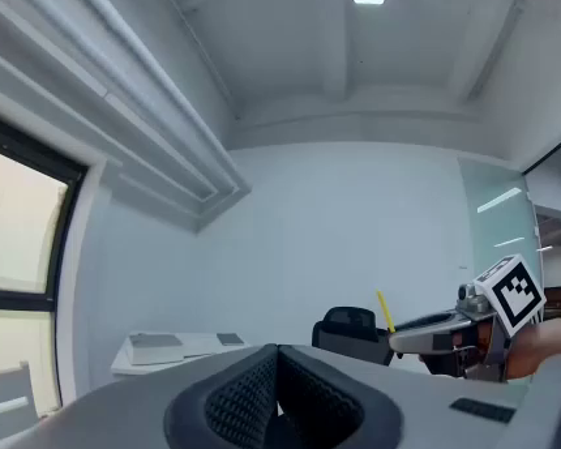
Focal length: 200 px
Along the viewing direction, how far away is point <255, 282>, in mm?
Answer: About 1511 mm.
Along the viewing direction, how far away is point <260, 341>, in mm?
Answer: About 1345 mm.
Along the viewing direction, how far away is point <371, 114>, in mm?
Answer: About 1875 mm.
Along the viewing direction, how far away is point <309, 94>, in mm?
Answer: About 2181 mm.
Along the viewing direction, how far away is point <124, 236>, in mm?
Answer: About 1089 mm.
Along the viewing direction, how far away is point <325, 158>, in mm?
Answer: About 1714 mm.
